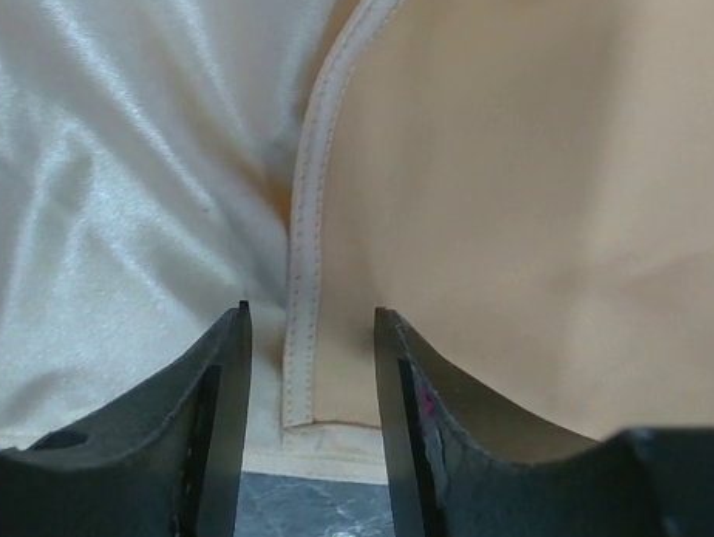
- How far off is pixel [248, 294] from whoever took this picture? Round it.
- That's 6 in.
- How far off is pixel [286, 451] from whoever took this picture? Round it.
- That's 7 in.
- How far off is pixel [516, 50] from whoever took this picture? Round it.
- That's 6 in.
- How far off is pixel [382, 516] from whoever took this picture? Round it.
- That's 7 in.
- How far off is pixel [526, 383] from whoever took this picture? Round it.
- That's 7 in.
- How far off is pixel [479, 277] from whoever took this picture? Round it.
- That's 7 in.
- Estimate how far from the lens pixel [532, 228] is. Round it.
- Close to 6 in.
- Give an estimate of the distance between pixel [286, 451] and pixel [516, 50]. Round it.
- Roughly 5 in in a straight line.
